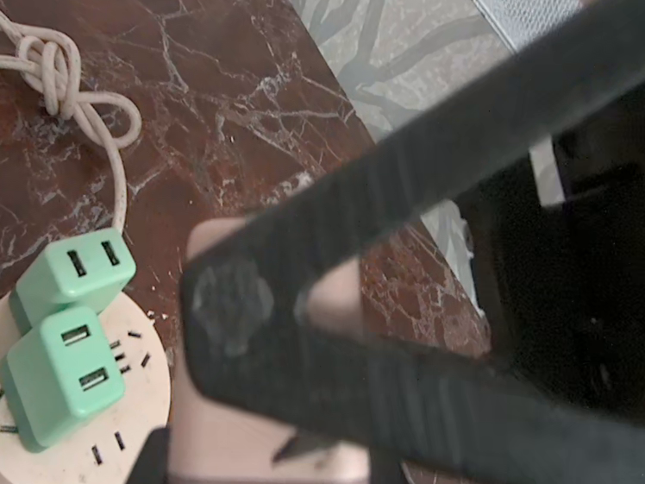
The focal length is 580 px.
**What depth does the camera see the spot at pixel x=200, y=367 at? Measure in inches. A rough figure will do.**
3 inches

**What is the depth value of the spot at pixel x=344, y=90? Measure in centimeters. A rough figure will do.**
71 centimeters

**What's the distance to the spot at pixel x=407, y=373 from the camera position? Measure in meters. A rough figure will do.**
0.07 meters

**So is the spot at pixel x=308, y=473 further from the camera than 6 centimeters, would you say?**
Yes

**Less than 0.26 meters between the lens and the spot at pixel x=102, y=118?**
No

